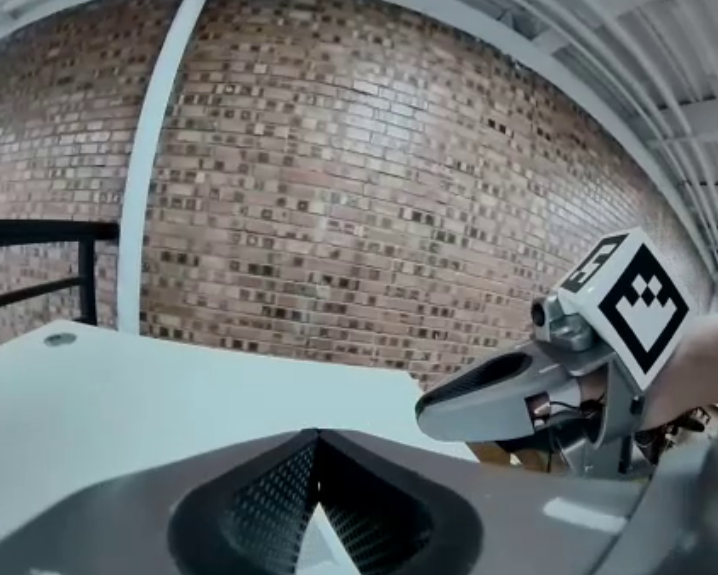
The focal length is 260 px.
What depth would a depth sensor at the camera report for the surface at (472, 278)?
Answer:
~1.30 m.
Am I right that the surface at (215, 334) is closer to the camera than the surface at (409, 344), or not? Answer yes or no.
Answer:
Yes.
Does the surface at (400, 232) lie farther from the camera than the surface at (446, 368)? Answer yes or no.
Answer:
No.
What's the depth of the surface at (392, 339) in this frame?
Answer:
~1.25 m.
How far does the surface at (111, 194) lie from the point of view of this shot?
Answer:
~0.82 m.
